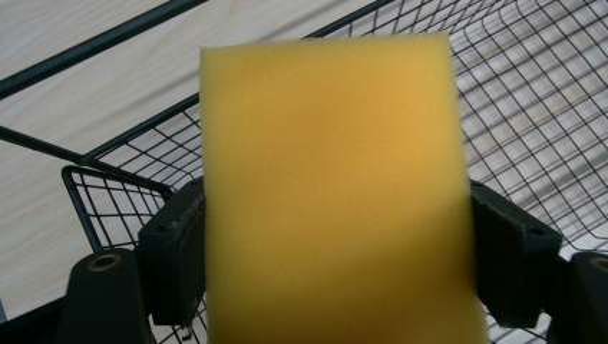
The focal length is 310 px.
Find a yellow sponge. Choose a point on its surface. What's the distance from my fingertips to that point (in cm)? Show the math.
Where the fingertips would meet: at (330, 192), depth ≈ 11.4 cm
Yellow sponge: at (330, 194), depth ≈ 7.9 cm
Ahead = object depth − fingertip depth = 7.9 − 11.4 = -3.5 cm
Right of the fingertips ≈ -0.3 cm
Down from the fingertips ≈ -0.2 cm
Total distance = √(ahead² + right² + down²) = √((-3.5)² + (-0.3)² + (-0.2)²) = 3.5 cm
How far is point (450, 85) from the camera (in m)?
0.083
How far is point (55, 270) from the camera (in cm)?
19.0
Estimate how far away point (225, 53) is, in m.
0.082
